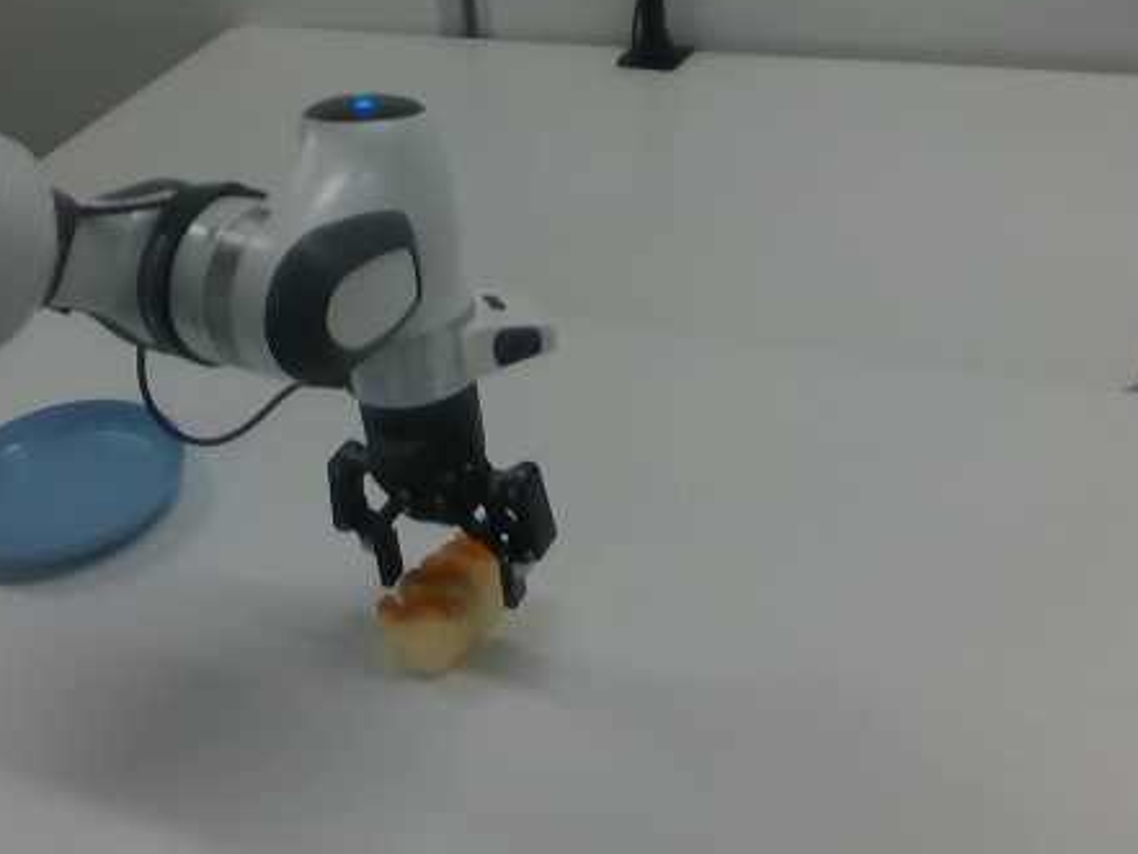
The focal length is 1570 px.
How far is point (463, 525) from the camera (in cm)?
98.5
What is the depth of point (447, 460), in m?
0.952
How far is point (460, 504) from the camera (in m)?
0.981
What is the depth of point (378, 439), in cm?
95.4
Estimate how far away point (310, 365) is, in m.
0.825
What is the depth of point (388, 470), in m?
0.962
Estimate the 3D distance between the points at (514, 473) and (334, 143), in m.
0.247
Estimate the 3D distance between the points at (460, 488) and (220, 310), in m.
0.228
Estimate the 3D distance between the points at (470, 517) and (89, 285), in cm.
28.6
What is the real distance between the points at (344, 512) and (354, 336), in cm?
23.3
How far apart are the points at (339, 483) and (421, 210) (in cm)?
22.8
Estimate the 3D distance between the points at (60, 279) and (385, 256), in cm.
17.1
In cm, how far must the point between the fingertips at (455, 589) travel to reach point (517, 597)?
5.1
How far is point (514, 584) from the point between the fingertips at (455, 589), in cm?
5.3
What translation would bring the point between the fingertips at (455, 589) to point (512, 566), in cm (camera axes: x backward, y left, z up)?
5.1, -3.5, 2.2
